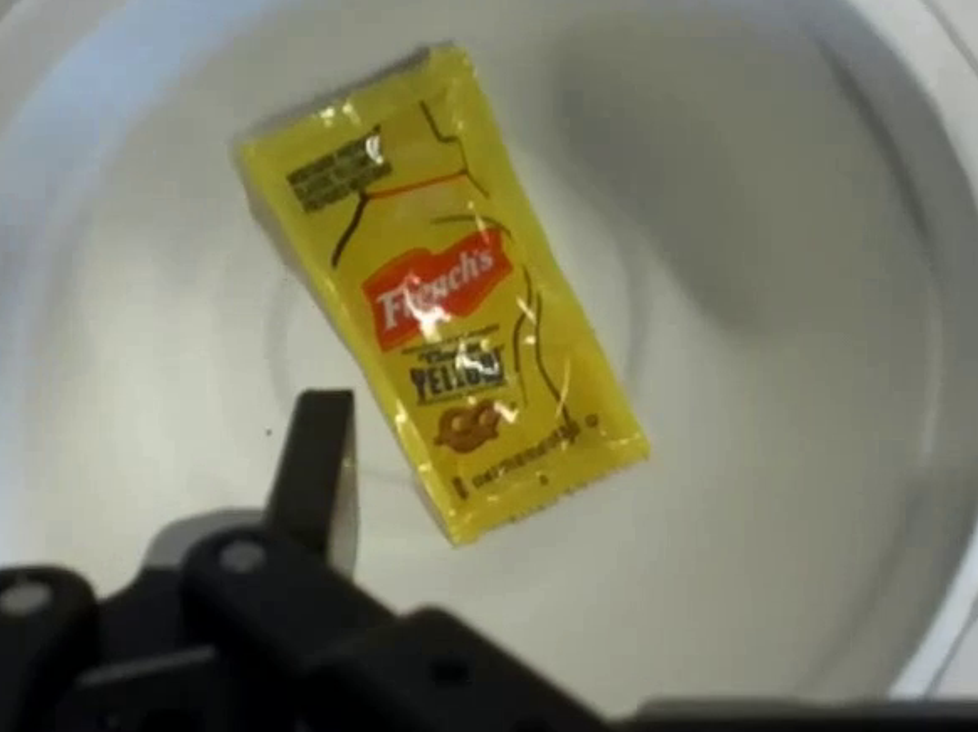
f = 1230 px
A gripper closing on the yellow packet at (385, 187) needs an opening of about 3.7 centimeters.
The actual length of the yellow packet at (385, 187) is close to 7.9 centimeters.
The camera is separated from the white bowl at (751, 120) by 19.5 centimeters.
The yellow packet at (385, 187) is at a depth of 19.4 centimeters.
